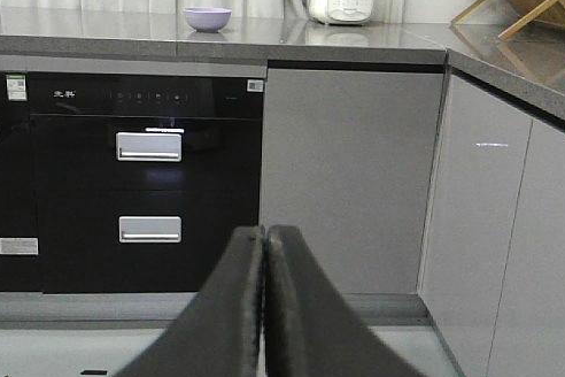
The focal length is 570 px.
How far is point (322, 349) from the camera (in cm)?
7.4
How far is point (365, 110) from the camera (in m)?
1.49
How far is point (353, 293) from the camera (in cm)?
165.3
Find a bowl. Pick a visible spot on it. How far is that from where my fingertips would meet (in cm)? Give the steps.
Where the fingertips would meet: at (267, 268), depth ≈ 12.0 cm
Bowl: at (206, 20), depth ≈ 152.6 cm
Forward = object depth - fingertip depth = 152.6 - 12.0 = 140.6 cm
Right of the fingertips ≈ -16.3 cm
Down from the fingertips ≈ -31.0 cm
Total distance = sqrt(forward^2 + right^2 + down^2) = sqrt(140.6^2 + (-16.3)^2 + (-31.0)^2) = 144.9 cm
